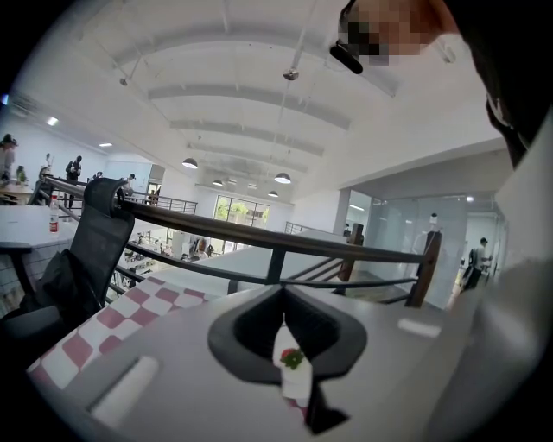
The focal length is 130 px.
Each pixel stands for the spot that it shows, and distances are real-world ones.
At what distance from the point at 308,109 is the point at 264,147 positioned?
2.112 meters

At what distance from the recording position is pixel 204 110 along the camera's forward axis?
9.072 feet

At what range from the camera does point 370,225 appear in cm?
367.1

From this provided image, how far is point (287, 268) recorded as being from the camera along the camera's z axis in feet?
6.917

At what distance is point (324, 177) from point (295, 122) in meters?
1.837

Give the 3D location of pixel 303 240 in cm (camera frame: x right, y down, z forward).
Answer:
(11.1, 8.6, 57.4)

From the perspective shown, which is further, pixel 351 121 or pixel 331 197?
pixel 331 197

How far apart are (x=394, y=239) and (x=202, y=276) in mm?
4656

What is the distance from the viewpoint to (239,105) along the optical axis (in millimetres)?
2602

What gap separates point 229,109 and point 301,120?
1944 millimetres

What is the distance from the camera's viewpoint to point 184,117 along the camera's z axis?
293.2 centimetres

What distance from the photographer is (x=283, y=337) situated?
31.5 cm

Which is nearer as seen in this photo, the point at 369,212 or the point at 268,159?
the point at 369,212

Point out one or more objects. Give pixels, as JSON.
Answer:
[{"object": "plate", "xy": [294, 381]}]

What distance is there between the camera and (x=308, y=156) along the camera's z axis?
4269mm

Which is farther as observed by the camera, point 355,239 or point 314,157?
point 314,157

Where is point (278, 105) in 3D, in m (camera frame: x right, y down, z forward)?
(-0.007, -2.636, 2.395)

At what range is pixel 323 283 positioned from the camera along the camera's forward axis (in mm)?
634
